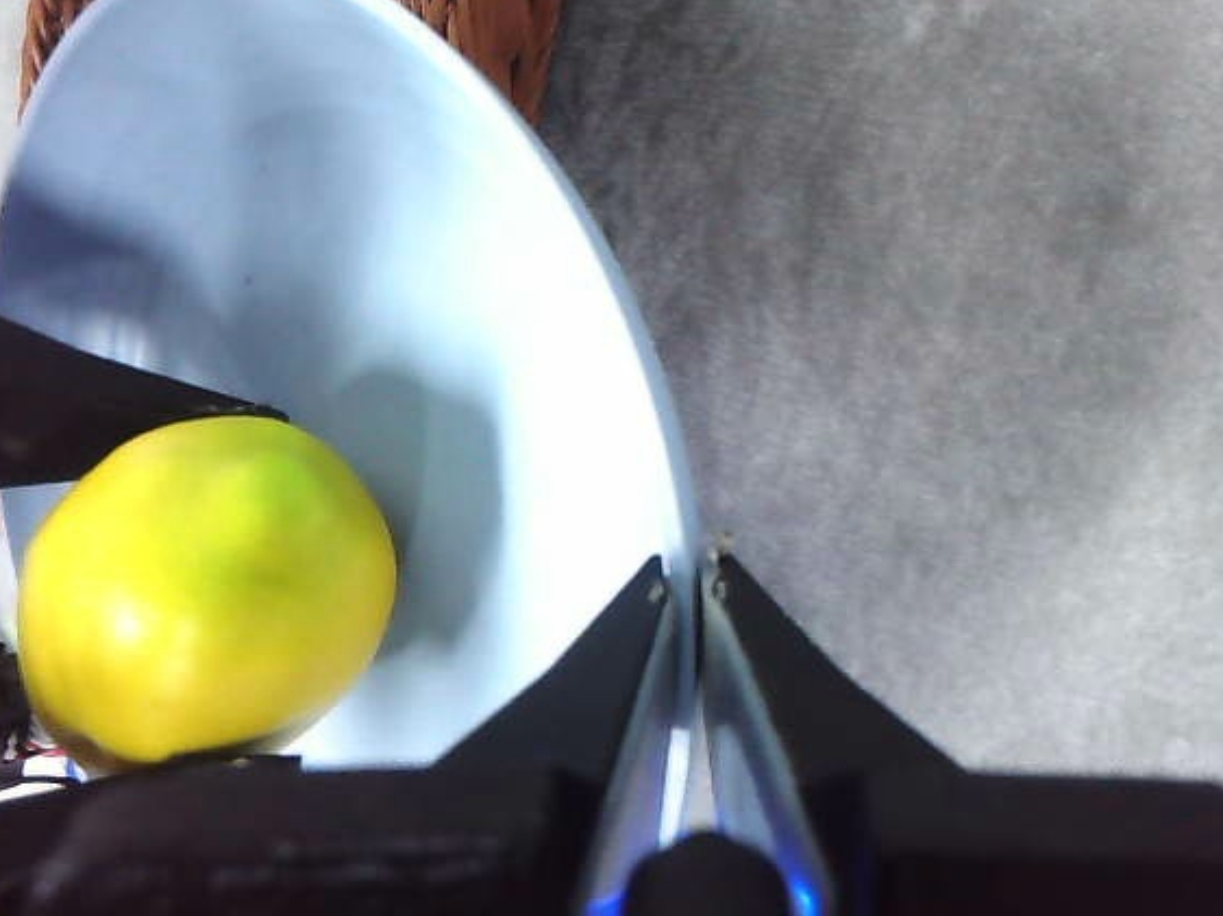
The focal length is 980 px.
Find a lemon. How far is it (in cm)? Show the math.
Location: (209, 579)
Endpoints: (179, 422), (229, 749)
Size in the image = sqrt((229 - 179)**2 + (749 - 422)**2) = 331 px
Real size ~ 6.0 cm
Distance = focal length * real size / size in the image = 980 * 6.0 / 331 = 17.8 cm
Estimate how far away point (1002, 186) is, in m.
0.218
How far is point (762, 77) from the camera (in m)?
0.250
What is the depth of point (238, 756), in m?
0.172
